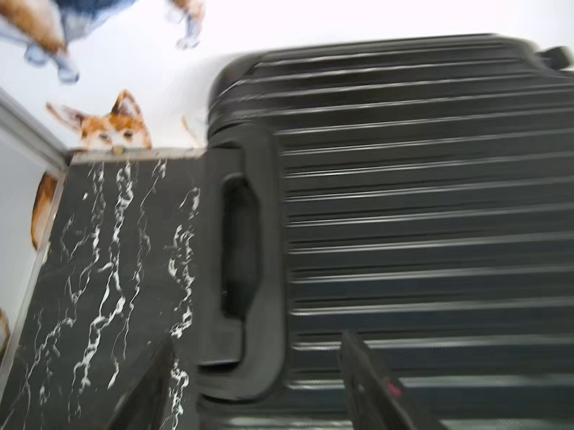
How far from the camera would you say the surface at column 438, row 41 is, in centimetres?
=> Approximately 26.5 centimetres.
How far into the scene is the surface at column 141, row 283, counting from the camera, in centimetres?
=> It's roughly 35.0 centimetres from the lens.
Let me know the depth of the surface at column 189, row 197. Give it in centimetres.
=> That's 40.8 centimetres.
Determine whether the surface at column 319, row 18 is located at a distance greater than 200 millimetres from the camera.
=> yes
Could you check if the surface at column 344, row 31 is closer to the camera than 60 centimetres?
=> yes
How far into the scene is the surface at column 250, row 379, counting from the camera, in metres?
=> That's 0.154 metres.
